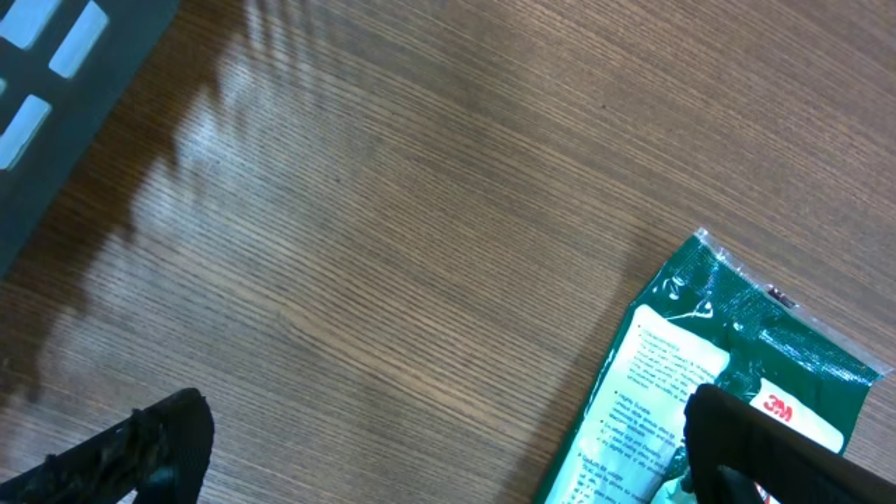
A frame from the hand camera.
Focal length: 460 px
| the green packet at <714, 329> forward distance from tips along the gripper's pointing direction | 0.118 meters |
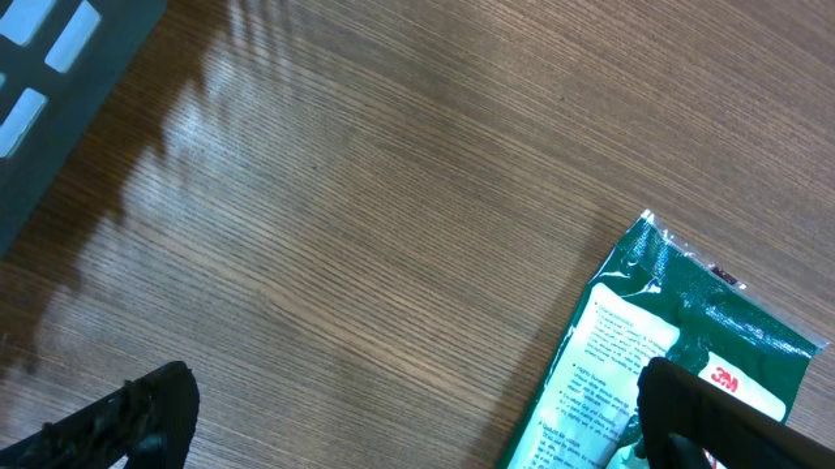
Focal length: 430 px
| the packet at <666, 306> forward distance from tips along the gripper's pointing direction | 0.114 meters |
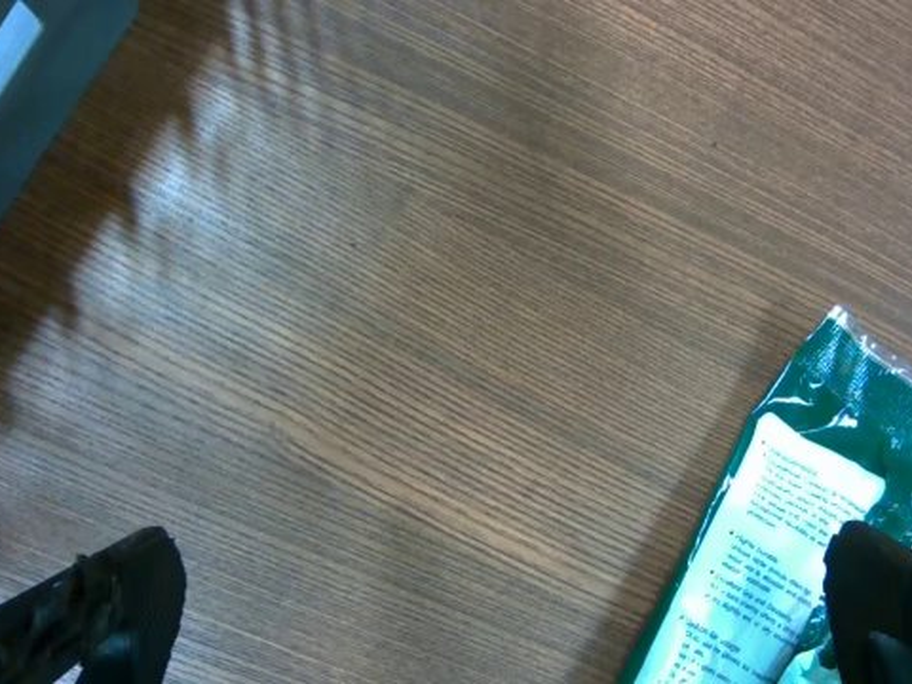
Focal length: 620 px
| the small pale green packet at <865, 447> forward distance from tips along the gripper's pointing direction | 0.114 meters |
